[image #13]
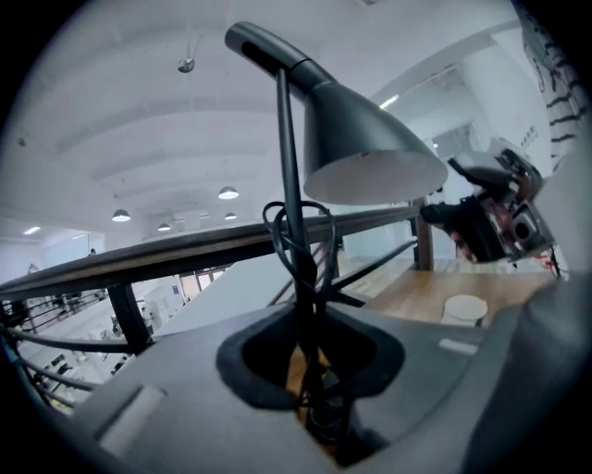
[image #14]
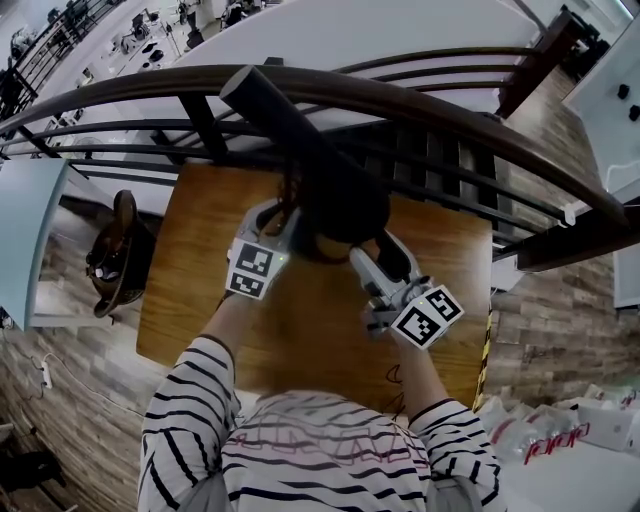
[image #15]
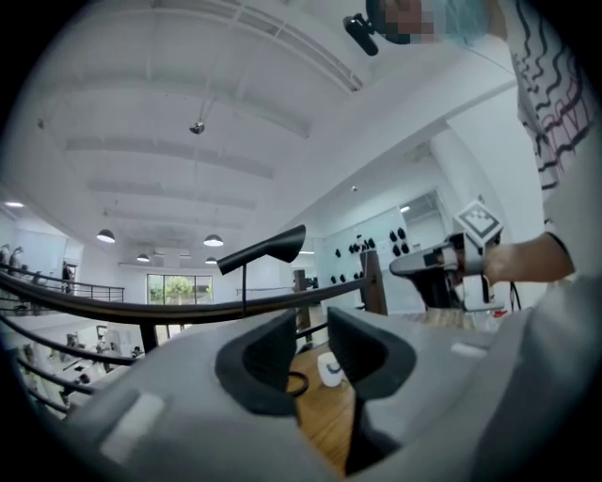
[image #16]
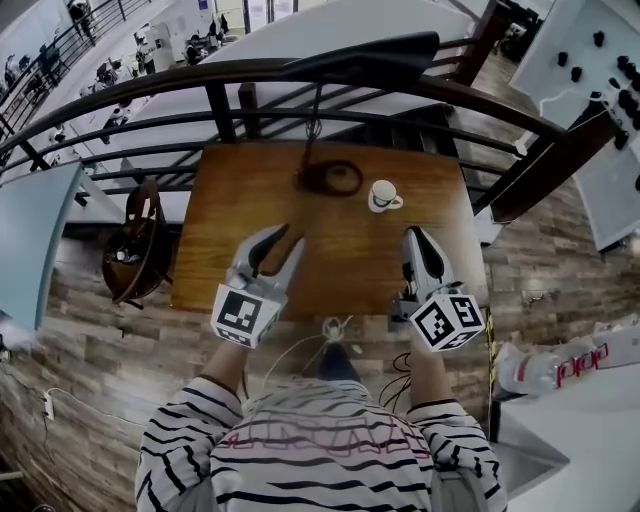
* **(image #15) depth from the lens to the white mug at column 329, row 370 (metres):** 0.4
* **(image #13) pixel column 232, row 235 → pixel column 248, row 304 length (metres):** 1.9
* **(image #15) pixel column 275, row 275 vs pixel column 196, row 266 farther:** pixel column 196, row 266
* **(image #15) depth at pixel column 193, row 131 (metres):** 1.3
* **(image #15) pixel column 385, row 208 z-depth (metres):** 3.4
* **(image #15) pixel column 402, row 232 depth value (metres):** 3.0
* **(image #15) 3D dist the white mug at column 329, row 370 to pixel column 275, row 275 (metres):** 3.8
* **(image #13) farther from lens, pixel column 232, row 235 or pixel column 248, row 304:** pixel column 248, row 304
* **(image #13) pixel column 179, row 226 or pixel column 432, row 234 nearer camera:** pixel column 432, row 234
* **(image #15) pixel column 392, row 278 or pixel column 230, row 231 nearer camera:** pixel column 392, row 278
